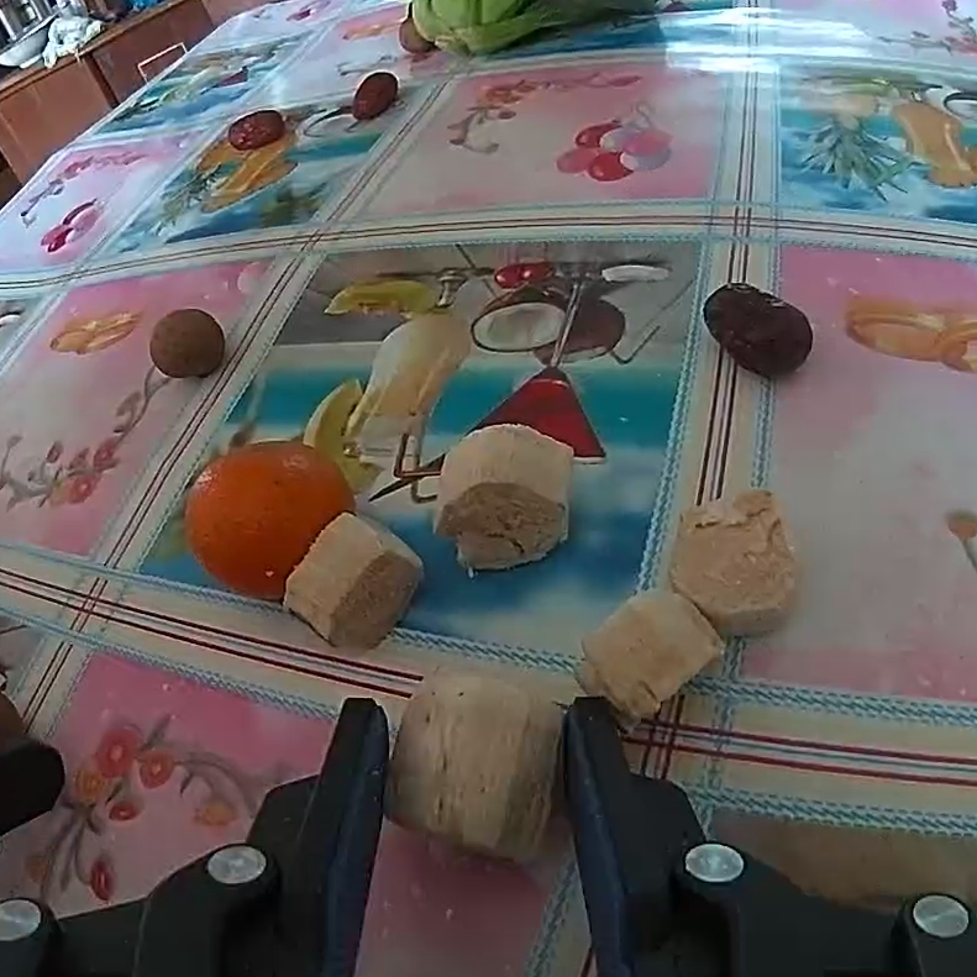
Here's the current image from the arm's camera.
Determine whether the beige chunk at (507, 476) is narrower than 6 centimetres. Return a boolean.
true

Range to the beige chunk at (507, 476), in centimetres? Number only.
13

